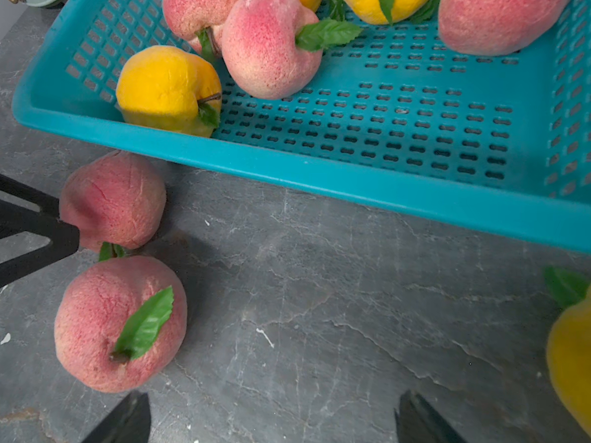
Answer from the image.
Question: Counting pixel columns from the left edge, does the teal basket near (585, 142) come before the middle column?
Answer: No.

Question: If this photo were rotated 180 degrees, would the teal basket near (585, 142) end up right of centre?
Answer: No.

